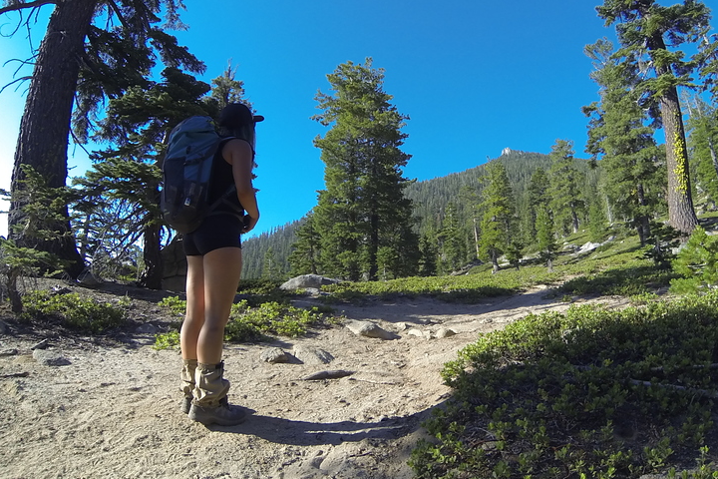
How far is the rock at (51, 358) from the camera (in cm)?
416.0
